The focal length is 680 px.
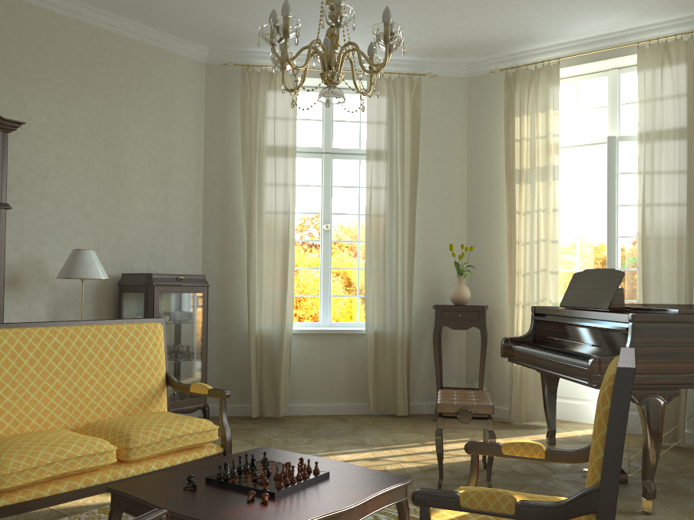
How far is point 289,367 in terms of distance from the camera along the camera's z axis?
6.64m

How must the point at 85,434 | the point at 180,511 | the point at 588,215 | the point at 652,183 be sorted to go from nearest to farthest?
the point at 180,511
the point at 85,434
the point at 652,183
the point at 588,215

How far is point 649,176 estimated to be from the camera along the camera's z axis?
18.9 feet

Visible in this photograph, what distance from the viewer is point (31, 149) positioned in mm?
5417

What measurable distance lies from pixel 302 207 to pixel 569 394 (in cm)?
330

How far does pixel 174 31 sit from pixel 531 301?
4.15m

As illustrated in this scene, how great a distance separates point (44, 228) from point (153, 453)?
287cm

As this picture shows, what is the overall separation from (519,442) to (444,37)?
4.68m

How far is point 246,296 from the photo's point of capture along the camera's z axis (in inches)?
267

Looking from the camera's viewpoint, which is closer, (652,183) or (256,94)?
(652,183)

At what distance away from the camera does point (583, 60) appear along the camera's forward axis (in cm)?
637

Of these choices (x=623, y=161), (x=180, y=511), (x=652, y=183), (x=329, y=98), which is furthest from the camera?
(x=623, y=161)

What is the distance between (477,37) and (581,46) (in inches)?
38.7

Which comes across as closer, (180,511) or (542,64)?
(180,511)

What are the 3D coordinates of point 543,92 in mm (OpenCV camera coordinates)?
(1854, -1578, 6412)

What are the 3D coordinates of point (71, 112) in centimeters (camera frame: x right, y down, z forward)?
(-228, -122, 569)

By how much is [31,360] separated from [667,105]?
5.20 metres

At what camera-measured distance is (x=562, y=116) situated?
6.80 m

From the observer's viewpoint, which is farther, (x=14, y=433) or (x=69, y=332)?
(x=69, y=332)

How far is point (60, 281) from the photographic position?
5.58m

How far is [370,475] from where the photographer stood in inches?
112

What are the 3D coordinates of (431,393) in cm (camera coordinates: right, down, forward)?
(87, 138, 695)

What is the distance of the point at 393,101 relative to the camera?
6.82 metres
